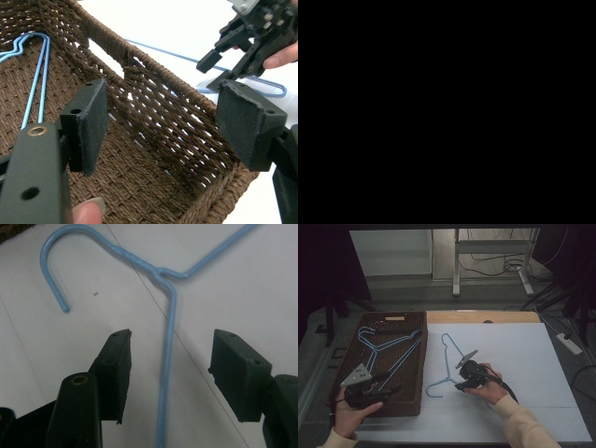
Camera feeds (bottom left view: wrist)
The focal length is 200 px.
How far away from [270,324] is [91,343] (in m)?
0.12

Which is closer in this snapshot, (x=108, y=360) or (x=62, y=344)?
(x=108, y=360)

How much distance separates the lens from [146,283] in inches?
5.48

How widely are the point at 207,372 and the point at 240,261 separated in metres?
0.08

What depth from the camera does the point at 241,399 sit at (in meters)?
0.07

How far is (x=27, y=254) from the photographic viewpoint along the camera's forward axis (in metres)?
0.15

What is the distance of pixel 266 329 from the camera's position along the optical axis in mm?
129

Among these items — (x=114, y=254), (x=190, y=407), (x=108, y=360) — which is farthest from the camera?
(x=114, y=254)

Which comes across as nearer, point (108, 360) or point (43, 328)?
point (108, 360)

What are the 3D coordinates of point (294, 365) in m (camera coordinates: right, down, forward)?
(0.091, 0.018, 0.123)

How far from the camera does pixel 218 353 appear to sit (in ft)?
0.28

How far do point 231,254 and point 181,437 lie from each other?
0.413 ft

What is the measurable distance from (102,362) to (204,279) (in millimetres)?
97

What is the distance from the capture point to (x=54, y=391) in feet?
0.42

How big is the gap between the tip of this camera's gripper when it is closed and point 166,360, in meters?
0.02

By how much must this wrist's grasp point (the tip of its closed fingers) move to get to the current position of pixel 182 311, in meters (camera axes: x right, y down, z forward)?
(0.011, -0.023, 0.022)

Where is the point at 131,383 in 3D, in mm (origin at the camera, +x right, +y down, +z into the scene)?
(-11, 29, 127)

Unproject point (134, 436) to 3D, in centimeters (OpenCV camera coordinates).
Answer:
(-0.9, 5.9, 12.0)

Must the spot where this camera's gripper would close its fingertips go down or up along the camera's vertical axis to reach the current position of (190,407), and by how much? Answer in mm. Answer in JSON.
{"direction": "down", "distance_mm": 37}

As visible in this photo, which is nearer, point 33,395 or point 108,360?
point 108,360

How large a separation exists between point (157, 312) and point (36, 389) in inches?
3.60

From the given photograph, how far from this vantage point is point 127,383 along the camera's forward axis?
89 mm

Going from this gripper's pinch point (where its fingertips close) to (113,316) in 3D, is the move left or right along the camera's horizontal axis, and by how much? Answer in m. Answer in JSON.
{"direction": "left", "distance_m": 0.035}

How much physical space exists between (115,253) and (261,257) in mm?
103

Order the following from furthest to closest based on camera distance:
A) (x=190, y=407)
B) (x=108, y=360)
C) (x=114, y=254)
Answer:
(x=114, y=254), (x=190, y=407), (x=108, y=360)

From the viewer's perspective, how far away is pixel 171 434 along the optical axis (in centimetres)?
11.9

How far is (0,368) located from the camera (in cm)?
13.2
